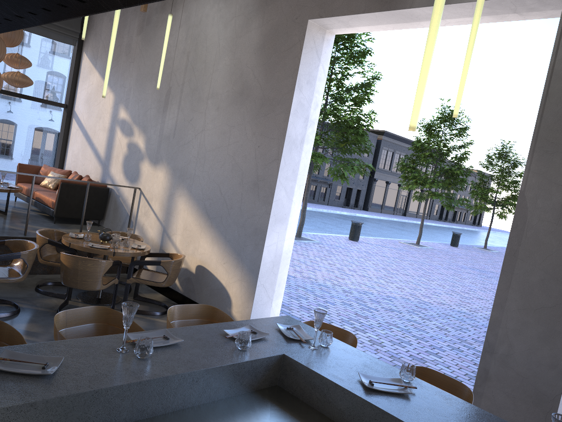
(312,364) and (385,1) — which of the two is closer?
(312,364)

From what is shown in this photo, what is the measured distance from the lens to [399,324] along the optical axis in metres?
8.21

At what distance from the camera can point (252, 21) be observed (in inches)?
243

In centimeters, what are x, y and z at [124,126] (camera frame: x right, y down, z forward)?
(-266, -144, 829)

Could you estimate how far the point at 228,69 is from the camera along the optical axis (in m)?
6.44

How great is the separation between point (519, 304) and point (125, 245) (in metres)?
4.55

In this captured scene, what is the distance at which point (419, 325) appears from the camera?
8380mm

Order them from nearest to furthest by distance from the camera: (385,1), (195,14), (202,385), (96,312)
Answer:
(202,385), (96,312), (385,1), (195,14)

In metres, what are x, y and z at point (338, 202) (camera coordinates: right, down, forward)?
(5.24, -0.78, 44.50)

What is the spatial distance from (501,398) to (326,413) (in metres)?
2.03

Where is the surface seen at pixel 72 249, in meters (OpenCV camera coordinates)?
(-2.58, 0.48, 6.02)

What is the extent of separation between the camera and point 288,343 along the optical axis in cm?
285

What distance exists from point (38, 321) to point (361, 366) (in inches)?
157

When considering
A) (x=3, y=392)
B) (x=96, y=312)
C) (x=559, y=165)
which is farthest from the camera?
(x=559, y=165)

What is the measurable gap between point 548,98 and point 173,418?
3441mm

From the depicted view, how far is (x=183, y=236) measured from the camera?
270 inches

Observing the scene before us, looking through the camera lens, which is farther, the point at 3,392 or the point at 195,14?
the point at 195,14

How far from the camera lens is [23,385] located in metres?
1.84

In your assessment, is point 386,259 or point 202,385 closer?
point 202,385

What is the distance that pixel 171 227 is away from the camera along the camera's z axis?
23.2ft

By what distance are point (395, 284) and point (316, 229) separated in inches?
417

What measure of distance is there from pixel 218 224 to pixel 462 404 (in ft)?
14.2

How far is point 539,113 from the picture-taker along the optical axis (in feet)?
12.3
